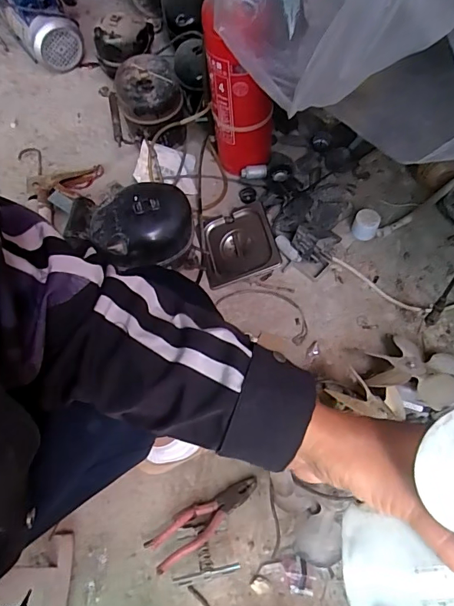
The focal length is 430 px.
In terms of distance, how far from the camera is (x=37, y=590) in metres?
0.661

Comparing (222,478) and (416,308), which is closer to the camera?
(222,478)

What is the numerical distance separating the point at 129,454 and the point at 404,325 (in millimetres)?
615

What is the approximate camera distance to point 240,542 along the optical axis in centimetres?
69.4

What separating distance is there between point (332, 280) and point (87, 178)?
609mm

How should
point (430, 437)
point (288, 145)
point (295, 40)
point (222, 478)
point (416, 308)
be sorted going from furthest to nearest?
point (288, 145)
point (416, 308)
point (222, 478)
point (295, 40)
point (430, 437)

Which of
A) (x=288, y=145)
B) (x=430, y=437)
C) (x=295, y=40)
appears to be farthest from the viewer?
(x=288, y=145)

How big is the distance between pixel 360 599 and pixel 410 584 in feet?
0.099

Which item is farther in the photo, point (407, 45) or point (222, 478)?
point (222, 478)

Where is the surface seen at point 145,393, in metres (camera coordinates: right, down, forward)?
(-0.055, 0.060, 0.291)

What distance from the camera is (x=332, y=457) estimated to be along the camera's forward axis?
0.270 m

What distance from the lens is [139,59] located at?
35.81 inches

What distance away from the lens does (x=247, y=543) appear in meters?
0.693

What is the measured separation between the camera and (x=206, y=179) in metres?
0.995

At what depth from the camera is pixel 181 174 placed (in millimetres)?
998

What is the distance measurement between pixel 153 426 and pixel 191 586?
0.494m

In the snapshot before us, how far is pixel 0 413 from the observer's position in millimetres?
200

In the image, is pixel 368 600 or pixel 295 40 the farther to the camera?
pixel 295 40

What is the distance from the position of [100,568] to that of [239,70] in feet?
2.799

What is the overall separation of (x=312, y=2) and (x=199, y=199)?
0.486 meters

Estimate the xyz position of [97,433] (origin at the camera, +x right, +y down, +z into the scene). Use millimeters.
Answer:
(-107, 108, 360)

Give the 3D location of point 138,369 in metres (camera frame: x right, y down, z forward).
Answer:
(-0.060, 0.044, 0.290)

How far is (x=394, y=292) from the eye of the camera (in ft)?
2.800
